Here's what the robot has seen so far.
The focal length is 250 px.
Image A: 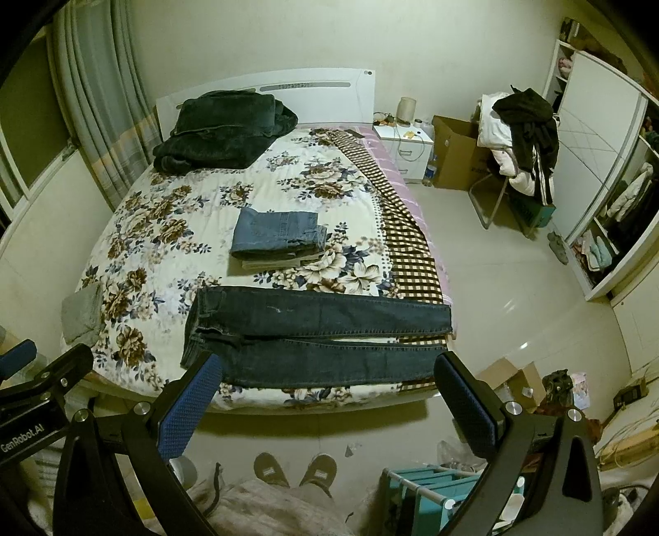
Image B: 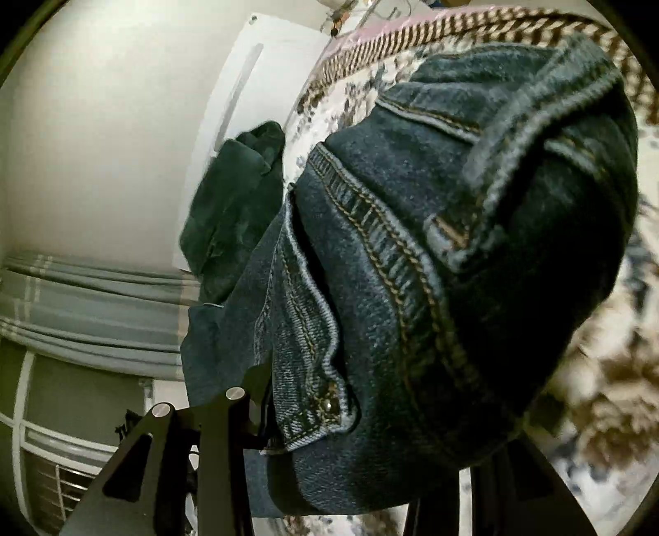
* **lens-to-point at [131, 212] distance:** 122.2 cm.
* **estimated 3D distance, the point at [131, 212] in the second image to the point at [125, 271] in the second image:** 49.3 cm.
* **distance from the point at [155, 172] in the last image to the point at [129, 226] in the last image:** 43.1 cm.
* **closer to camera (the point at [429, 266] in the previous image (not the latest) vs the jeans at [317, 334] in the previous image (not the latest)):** The jeans at [317, 334] in the previous image (not the latest).
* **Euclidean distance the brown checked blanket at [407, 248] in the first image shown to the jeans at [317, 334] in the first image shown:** 48.2 cm.
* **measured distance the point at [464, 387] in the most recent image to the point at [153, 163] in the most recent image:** 164.0 cm.
